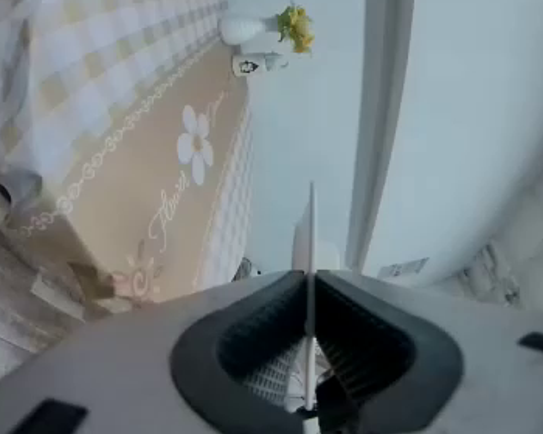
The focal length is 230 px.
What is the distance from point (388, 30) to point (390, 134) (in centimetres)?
54.2

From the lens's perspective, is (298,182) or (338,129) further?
(298,182)

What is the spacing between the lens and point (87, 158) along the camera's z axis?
0.776 feet

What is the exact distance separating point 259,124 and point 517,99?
1.512 meters

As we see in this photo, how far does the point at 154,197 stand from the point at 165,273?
125 millimetres

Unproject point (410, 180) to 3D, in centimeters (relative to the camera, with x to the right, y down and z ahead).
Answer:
(85.8, -19.3, 129.3)

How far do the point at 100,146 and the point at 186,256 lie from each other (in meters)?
0.267

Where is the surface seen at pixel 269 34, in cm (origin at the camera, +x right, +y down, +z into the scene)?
(-3.2, -77.6, 81.3)

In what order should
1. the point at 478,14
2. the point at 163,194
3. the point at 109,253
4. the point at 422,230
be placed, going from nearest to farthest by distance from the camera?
the point at 109,253 → the point at 163,194 → the point at 478,14 → the point at 422,230

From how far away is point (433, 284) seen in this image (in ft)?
9.016

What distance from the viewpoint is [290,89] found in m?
1.011

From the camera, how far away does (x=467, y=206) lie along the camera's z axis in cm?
151.8

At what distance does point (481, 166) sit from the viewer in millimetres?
1188

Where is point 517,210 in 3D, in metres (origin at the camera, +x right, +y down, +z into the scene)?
(2.271, 0.099, 1.547)

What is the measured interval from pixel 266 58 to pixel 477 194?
1792 mm

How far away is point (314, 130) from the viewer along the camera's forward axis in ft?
3.920

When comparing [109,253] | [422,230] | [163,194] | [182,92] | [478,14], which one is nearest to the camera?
[109,253]

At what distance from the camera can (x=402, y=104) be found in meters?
0.896

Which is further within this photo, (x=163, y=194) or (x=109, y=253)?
(x=163, y=194)

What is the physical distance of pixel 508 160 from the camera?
3.707 feet

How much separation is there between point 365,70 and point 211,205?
940mm

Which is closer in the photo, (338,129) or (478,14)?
(478,14)

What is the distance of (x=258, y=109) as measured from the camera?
110.2cm
